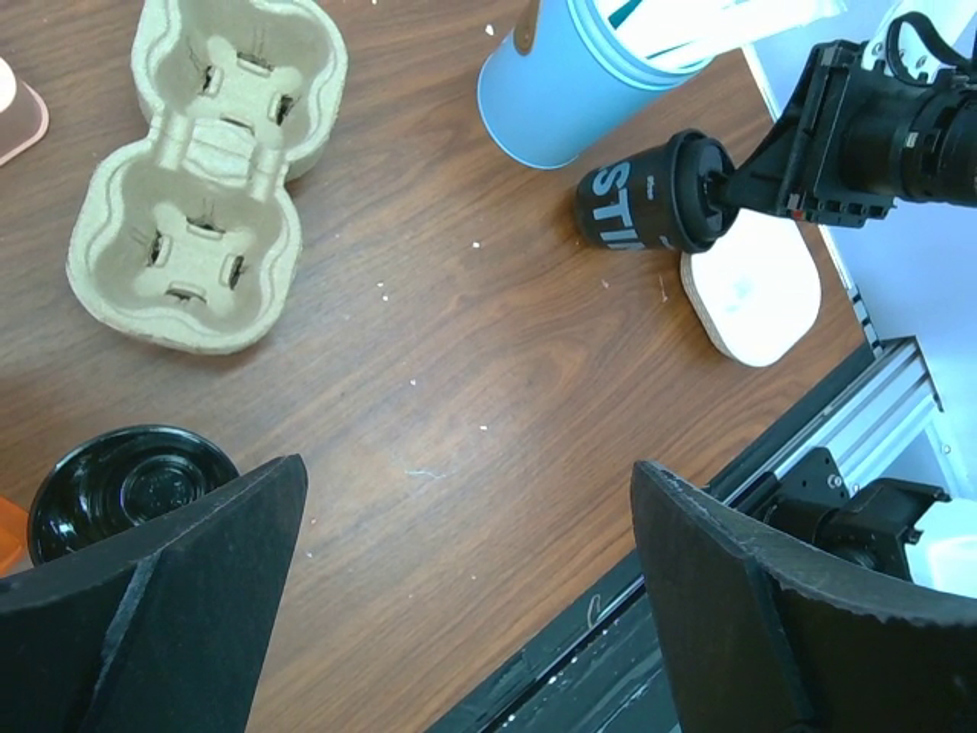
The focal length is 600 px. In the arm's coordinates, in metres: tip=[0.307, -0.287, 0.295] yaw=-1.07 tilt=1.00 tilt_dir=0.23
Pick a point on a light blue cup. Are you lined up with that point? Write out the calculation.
Light blue cup: at (551, 100)
Spot straight below the gripper: (320, 444)
Gap right in the picture ≈ 0.134 m
Gap up in the picture ≈ 0.235 m
Picture right, in the arm's axes = (cos(yaw), sin(yaw)) = (cos(-1.07), sin(-1.07)) = (0.480, -0.877)
Picture up, in the arm's axes = (-sin(yaw), cos(yaw)) = (0.877, 0.480)
Move = gap right × picture right + gap up × picture up = 0.134 × (0.480, -0.877) + 0.235 × (0.877, 0.480) = (0.270, -0.005) m
New position = tip + move = (0.307, -0.287) + (0.270, -0.005) = (0.577, -0.292) m
Length of the move = √(0.270² + (-0.005)²) = 0.270 m
Lined up (within 0.02 m)? 0.270 ≥ 0.02, so no
